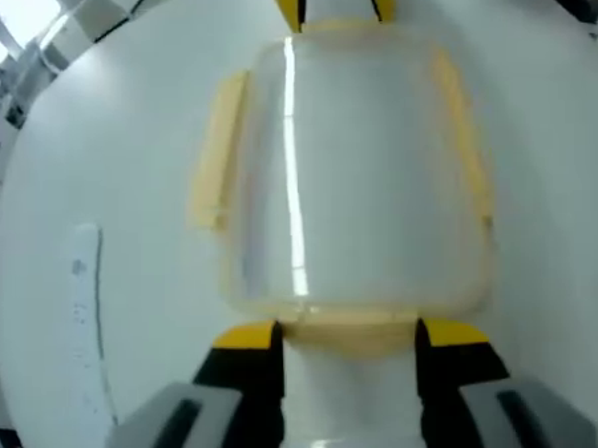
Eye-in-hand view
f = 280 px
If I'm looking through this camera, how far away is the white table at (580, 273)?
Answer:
Approximately 10cm.
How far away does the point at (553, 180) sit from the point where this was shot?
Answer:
12cm from the camera.
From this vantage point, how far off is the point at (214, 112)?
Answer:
Its depth is about 21cm.
